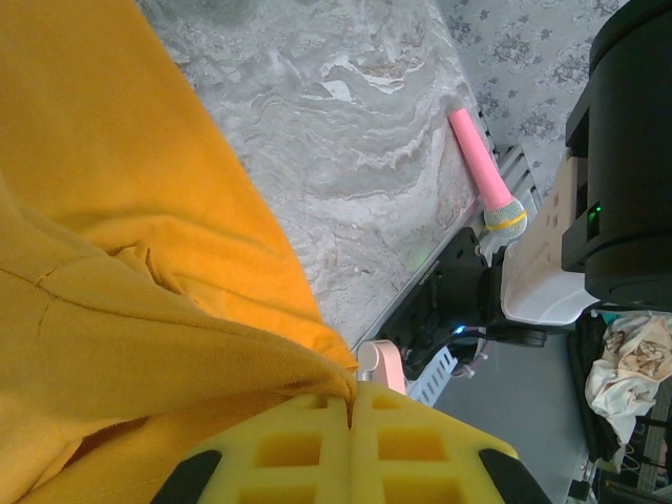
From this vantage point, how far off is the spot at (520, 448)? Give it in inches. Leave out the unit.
22.4

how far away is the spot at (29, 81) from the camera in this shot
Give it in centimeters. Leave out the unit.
22.7

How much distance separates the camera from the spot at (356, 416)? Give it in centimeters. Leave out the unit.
7.3

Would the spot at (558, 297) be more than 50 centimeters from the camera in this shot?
No

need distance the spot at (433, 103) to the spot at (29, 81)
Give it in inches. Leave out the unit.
15.5

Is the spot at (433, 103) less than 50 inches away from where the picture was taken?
Yes

